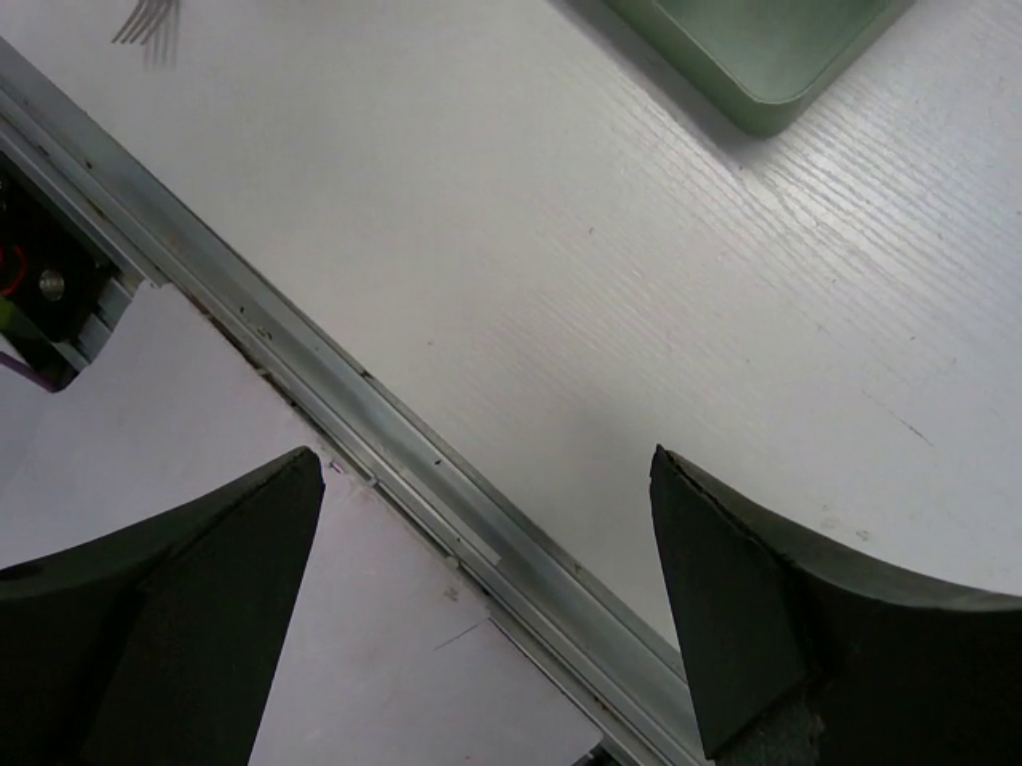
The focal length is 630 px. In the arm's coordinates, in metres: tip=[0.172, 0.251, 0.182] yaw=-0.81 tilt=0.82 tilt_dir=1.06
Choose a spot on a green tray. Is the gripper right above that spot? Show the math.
Green tray: at (767, 64)
Going straight down, the gripper lands at: (600, 388)
Error right in the image ≈ 0.070 m
Error up in the image ≈ 0.145 m
Image right, in the arm's axes = (cos(yaw), sin(yaw)) = (cos(-0.81), sin(-0.81)) = (0.689, -0.724)
Image up, in the arm's axes = (-sin(yaw), cos(yaw)) = (0.724, 0.689)
Move = error right * image right + error up * image up = 0.070 * (0.689, -0.724) + 0.145 * (0.724, 0.689) = (0.153, 0.049) m
Target = tip + move = (0.172, 0.251) + (0.153, 0.049) = (0.325, 0.300) m
Distance to move = sqrt(0.153^2 + 0.049^2) = 0.161 m
Lined up (within 0.02 m)? 0.161 >= 0.02, so no
